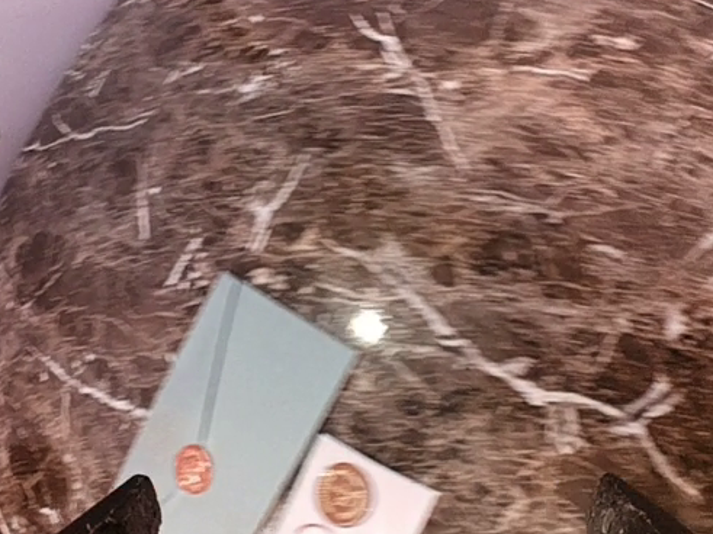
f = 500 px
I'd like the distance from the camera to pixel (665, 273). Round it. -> 8 in
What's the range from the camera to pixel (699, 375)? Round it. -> 7 in
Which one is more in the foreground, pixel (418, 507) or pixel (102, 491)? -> pixel (418, 507)
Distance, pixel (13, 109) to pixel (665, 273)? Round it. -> 30 in
